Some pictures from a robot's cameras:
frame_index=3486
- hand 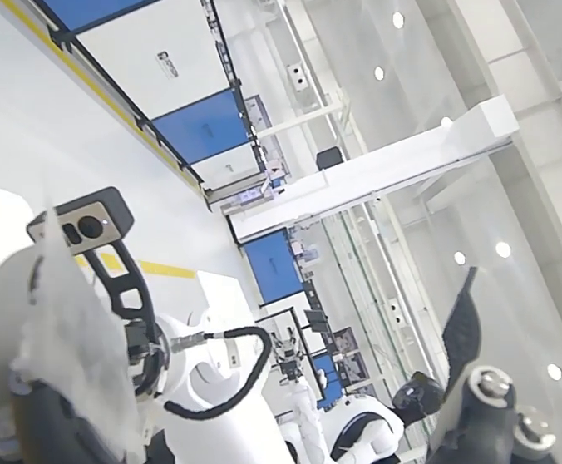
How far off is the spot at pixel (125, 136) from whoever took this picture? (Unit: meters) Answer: 3.50 m
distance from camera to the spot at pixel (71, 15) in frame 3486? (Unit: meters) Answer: 2.63 m
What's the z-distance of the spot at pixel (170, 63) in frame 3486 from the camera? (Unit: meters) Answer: 3.41 m
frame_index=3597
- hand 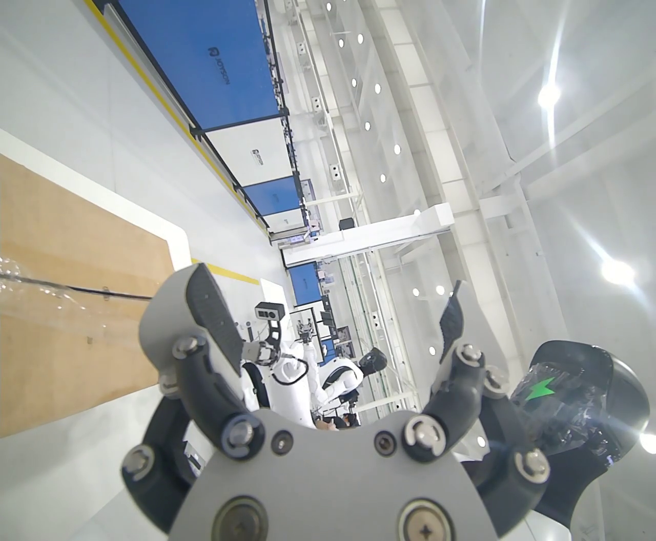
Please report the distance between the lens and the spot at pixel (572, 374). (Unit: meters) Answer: 0.37 m
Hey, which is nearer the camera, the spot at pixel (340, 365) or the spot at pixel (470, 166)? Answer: the spot at pixel (340, 365)
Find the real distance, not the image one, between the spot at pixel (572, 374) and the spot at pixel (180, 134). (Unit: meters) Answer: 3.27 m
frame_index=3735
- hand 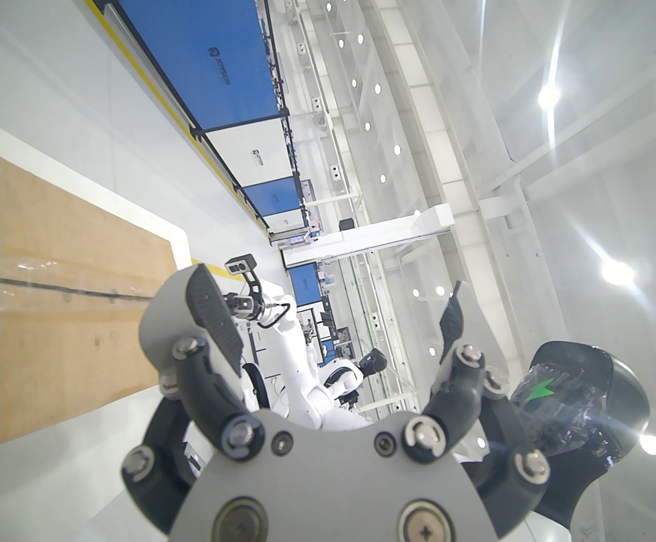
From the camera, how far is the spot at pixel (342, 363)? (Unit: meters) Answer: 2.07 m
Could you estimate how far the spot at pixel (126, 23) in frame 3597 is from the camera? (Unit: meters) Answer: 1.61 m
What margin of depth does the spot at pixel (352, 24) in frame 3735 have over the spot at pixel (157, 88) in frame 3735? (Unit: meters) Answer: 4.62 m
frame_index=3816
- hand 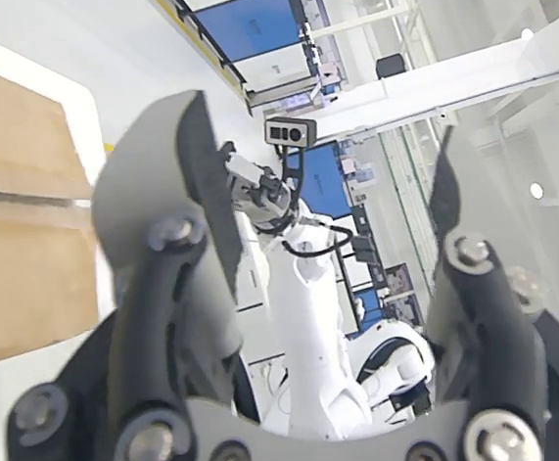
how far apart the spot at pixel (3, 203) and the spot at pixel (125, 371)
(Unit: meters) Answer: 0.37 m
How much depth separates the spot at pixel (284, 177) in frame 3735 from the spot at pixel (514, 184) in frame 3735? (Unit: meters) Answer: 0.89 m
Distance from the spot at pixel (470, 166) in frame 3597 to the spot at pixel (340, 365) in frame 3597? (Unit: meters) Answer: 6.13 m
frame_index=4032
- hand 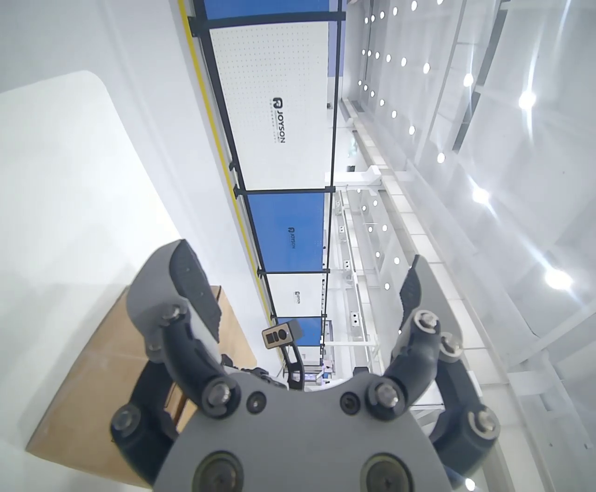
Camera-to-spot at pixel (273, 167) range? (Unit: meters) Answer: 2.44 m
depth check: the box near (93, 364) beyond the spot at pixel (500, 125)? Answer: nope
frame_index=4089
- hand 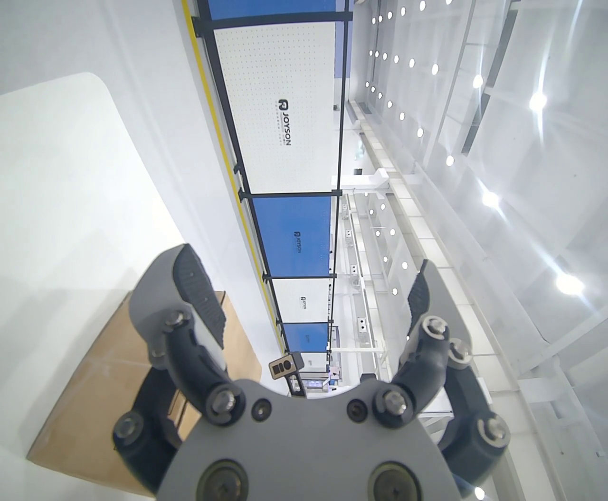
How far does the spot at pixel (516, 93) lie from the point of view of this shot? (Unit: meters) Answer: 4.74 m
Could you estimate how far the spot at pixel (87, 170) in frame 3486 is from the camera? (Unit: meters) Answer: 2.51 m
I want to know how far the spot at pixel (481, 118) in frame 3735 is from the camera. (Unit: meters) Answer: 5.13 m
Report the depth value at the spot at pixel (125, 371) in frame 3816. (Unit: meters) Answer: 0.08 m
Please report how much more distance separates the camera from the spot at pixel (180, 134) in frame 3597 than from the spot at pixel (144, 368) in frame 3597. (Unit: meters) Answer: 2.13 m
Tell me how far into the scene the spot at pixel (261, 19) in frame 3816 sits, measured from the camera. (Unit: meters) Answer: 4.56 m
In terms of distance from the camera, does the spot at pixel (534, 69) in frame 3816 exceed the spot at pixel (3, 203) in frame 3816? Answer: yep
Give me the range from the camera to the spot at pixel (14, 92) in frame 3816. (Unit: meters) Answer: 0.44 m
